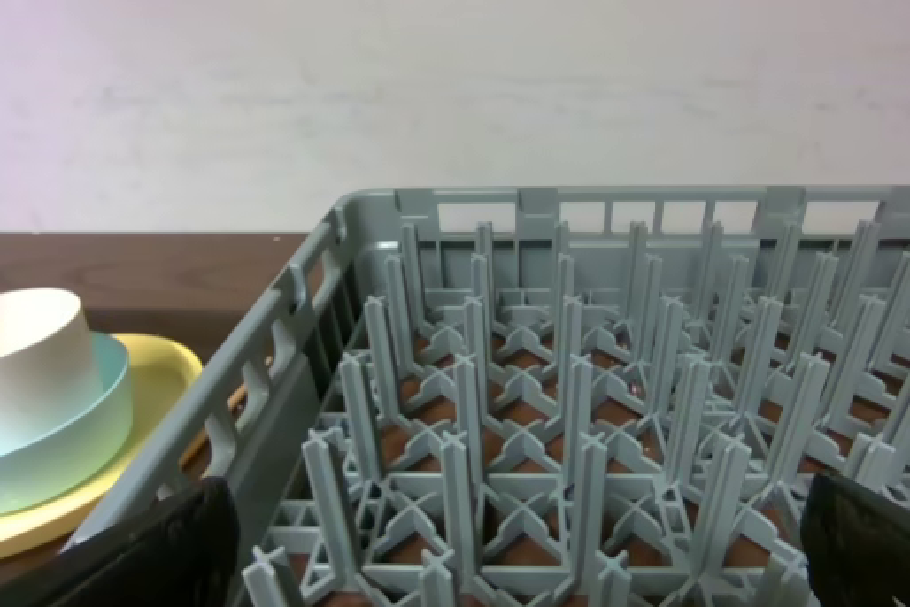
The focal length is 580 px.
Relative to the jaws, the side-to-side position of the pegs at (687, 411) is 8.8 cm right.
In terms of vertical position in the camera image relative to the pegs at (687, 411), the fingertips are further down.
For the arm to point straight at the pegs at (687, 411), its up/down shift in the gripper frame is 9.0 cm down.
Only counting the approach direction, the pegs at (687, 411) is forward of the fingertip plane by 16.8 cm.
